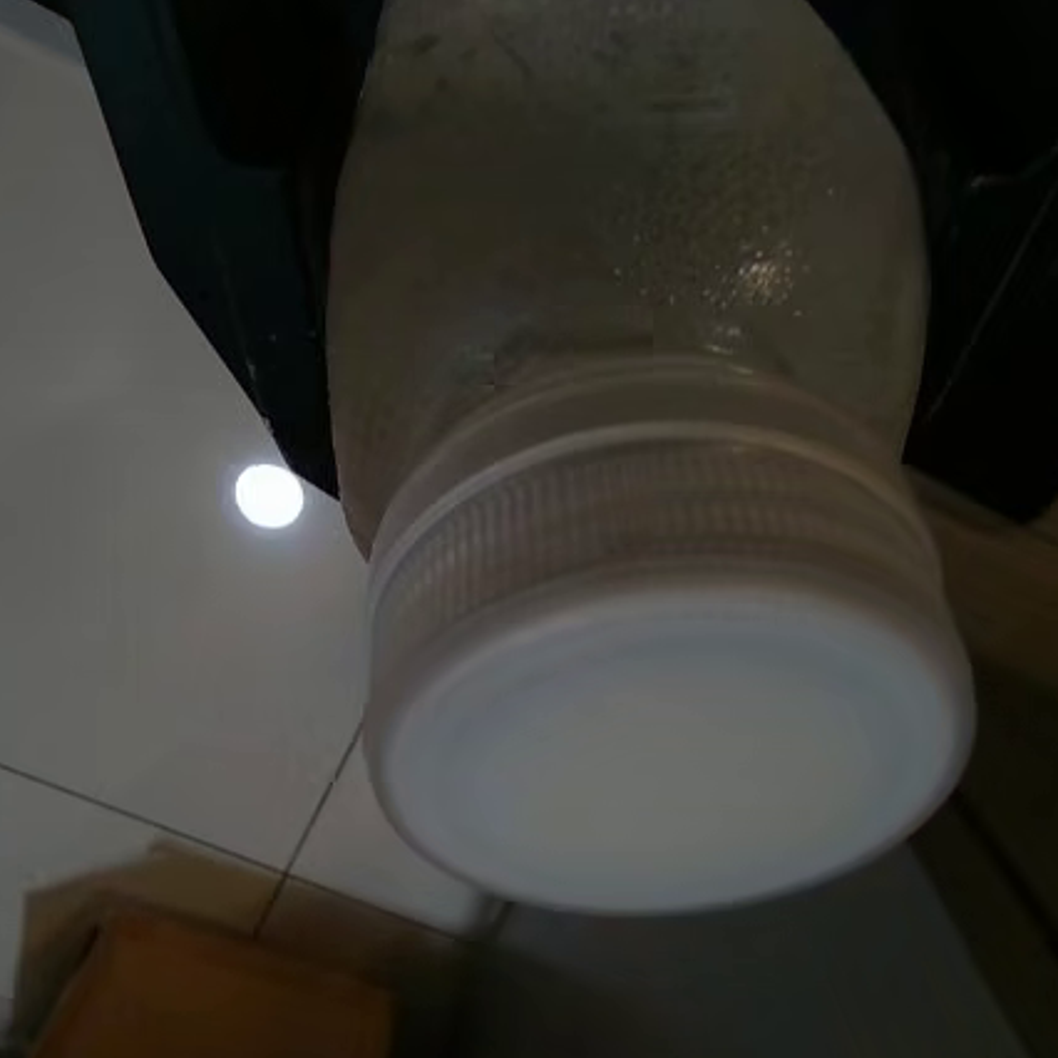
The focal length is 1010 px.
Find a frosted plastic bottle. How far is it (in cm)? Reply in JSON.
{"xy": [629, 284], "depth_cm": 6.4}
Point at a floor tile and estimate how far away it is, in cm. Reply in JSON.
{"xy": [341, 858], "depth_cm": 92.2}
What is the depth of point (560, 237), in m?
0.065
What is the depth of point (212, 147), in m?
0.065
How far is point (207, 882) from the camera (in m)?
0.921
